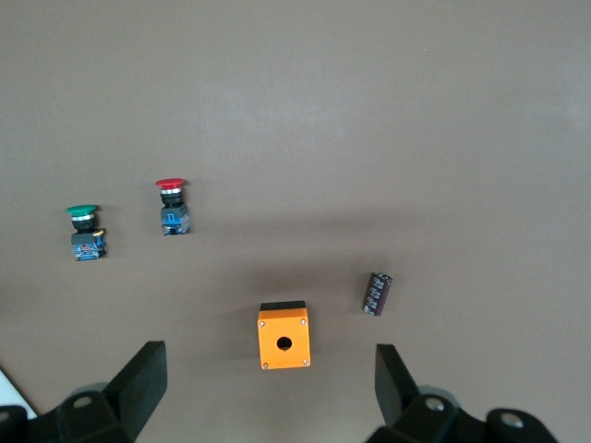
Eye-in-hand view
### Looking at the image, how far left or right of the fingertips is the red button at pixel (173, 208)? Give it in meters.
left by 0.161

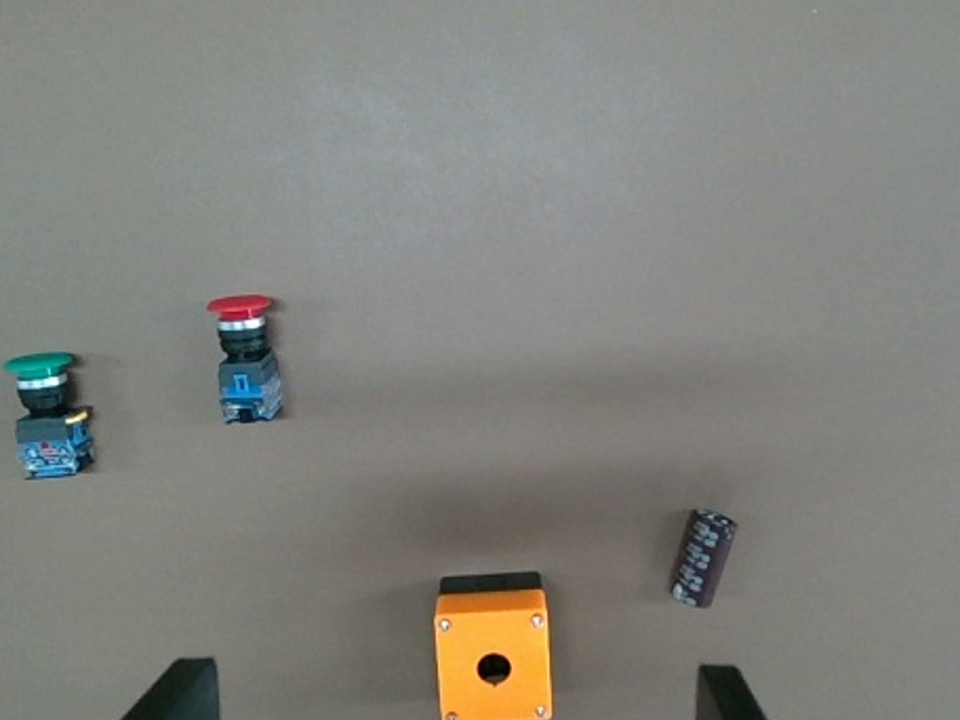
### Looking at the image, how far left or right of the fingertips is the red button at pixel (241, 354)? Give it in meters.
left by 0.160

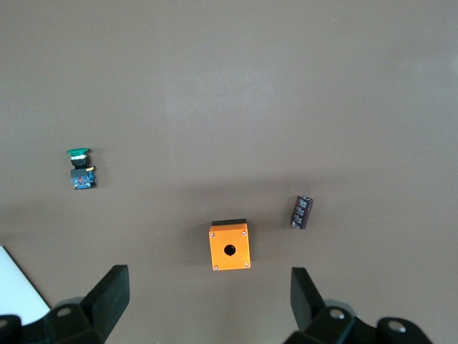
### Looking at the image, how far left or right of the fingertips is the orange box at pixel (229, 246)? Give it in meters.
right by 0.011

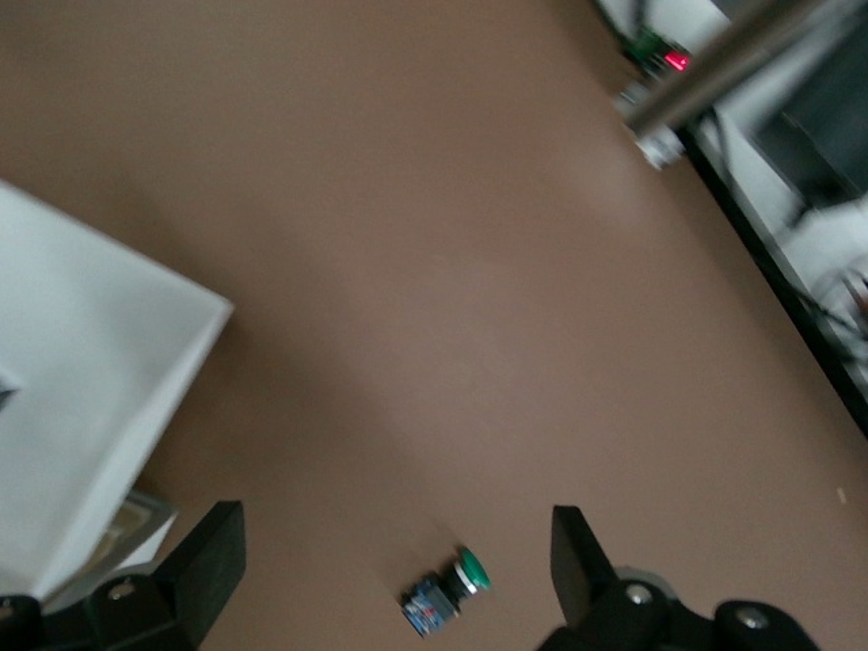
### Looking at the image, how far left or right of the fingertips is the green button? Give it in meters.
right by 0.022

